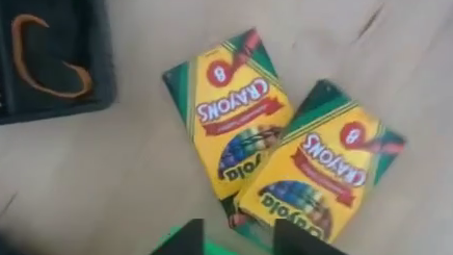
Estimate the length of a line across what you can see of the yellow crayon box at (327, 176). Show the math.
True span: about 7.0 cm
Edge pixels: (279, 142), (361, 201)
Span in the image = sqrt((361 - 279)^2 + (201 - 142)^2) = 101 px
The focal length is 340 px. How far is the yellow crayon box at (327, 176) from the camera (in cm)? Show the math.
Distance = focal length * true span / span in the image = 340 * 7.0 / 101 = 23.6 cm
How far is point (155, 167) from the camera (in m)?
0.248
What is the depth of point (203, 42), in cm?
23.9
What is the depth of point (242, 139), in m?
0.230
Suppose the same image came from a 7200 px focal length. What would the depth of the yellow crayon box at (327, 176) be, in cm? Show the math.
Distance = focal length * true span / span in the image = 7200 * 7.0 / 101 = 499.0 cm
